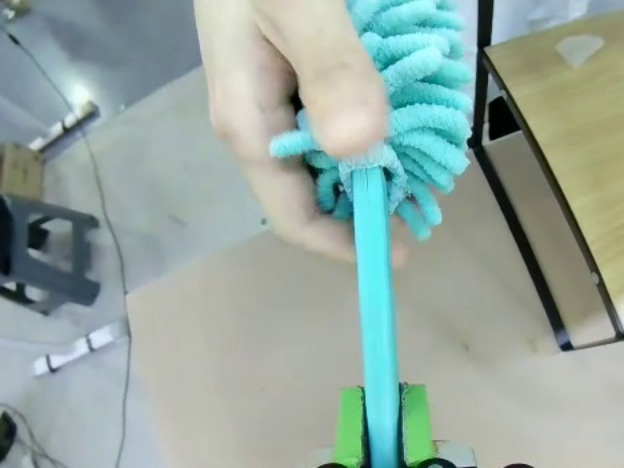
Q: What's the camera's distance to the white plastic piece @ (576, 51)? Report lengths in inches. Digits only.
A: 10.8
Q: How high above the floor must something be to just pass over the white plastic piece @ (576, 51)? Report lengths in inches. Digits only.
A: 6.4
